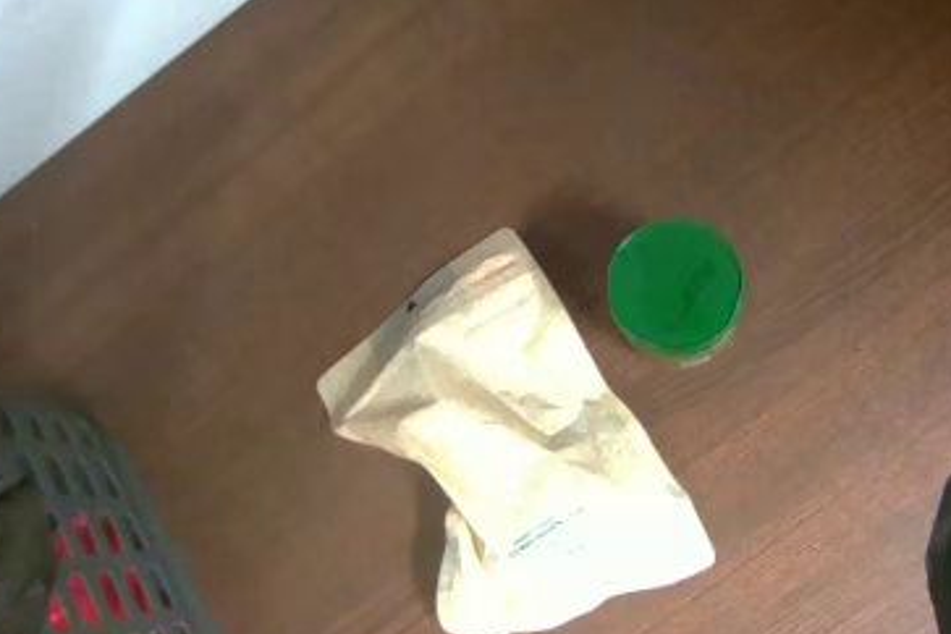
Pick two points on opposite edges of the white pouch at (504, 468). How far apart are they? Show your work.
True size ≈ 19.7 cm
Endpoints: (401, 309), (593, 606)
Apparent size = √((593 - 401)² + (606 - 309)²) = 354 px
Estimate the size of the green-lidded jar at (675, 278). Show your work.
True size ≈ 6.8 cm
Endpoints: (675, 221), (675, 360)
Apparent size = 360 - 221 = 139 px
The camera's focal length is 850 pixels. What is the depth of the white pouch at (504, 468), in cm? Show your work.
Depth = focal length · true size / apparent size = 850 · 19.7 / 354 = 47.3 cm
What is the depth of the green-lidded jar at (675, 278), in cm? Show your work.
Depth = focal length · true size / apparent size = 850 · 6.8 / 139 = 41.6 cm
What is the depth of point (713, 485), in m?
0.463
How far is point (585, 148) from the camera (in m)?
0.534
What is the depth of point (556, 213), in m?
0.526
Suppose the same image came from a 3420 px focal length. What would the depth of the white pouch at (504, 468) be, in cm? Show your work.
Depth = focal length · true size / apparent size = 3420 · 19.7 / 354 = 190.3 cm
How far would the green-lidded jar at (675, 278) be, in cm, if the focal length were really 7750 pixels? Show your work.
Depth = focal length · true size / apparent size = 7750 · 6.8 / 139 = 379.1 cm
